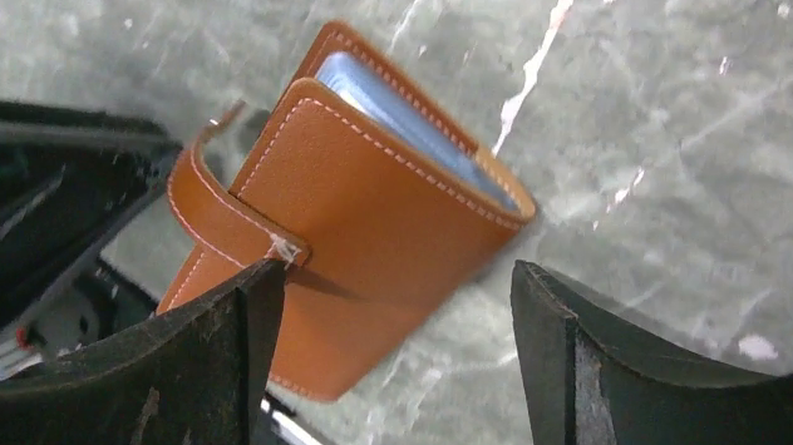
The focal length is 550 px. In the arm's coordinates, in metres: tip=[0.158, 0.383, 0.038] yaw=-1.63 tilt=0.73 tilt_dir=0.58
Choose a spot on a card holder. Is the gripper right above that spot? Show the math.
Card holder: pixel (339, 203)
Where the gripper would land: (409, 266)
Gap right in the picture ≈ -0.015 m
Gap up in the picture ≈ 0.020 m
Picture right, in the arm's axes = (cos(yaw), sin(yaw)) = (cos(-1.63), sin(-1.63)) = (-0.059, -0.998)
Picture up, in the arm's axes = (-sin(yaw), cos(yaw)) = (0.998, -0.059)
Move = gap right × picture right + gap up × picture up = -0.015 × (-0.059, -0.998) + 0.020 × (0.998, -0.059) = (0.021, 0.014) m
Target = tip + move = (0.158, 0.383) + (0.021, 0.014) = (0.179, 0.397) m
Length of the move = √(0.021² + 0.014²) = 0.025 m
Lined up (within 0.02 m)? 0.025 ≥ 0.02, so no
